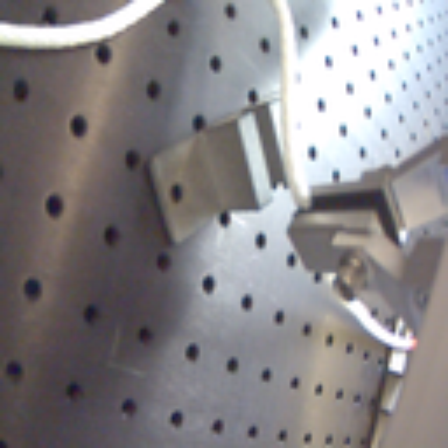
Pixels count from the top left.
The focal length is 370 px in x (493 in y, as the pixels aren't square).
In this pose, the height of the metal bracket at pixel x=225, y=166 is 29 millimeters.
